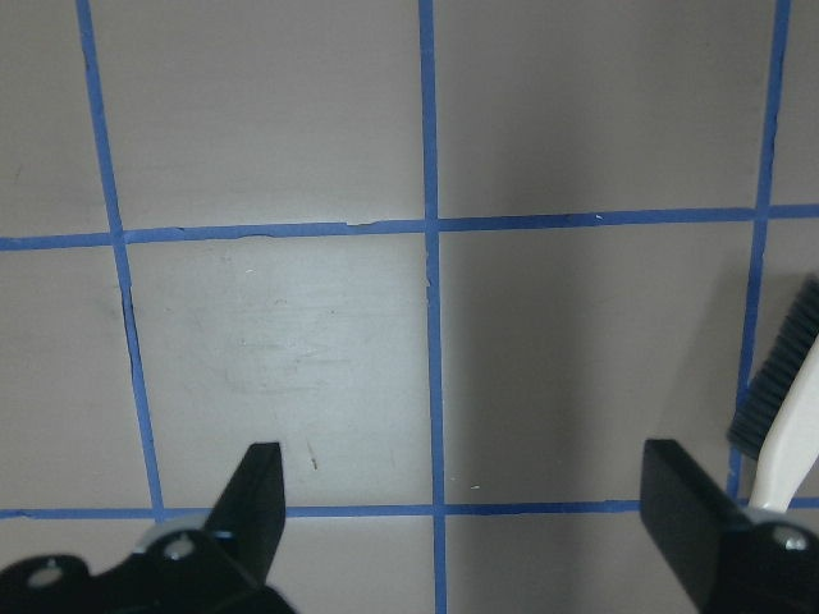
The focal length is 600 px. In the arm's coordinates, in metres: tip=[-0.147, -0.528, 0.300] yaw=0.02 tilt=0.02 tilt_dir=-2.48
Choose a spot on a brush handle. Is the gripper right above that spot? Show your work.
Brush handle: pixel (788, 453)
Where the gripper would land: (451, 270)
Gap right in the picture ≈ 0.235 m
Gap up in the picture ≈ -0.125 m
Picture right, in the arm's axes = (cos(yaw), sin(yaw)) = (cos(0.02), sin(0.02)) = (1.000, 0.020)
Picture up, in the arm's axes = (-sin(yaw), cos(yaw)) = (-0.020, 1.000)
Move = gap right × picture right + gap up × picture up = 0.235 × (1.000, 0.020) + (-0.125) × (-0.020, 1.000) = (0.237, -0.120) m
Target = tip + move = (-0.147, -0.528) + (0.237, -0.120) = (0.090, -0.648) m
Distance to move = √(0.237² + (-0.120)²) = 0.266 m
Lined up (within 0.02 m)? 0.266 ≥ 0.02, so no
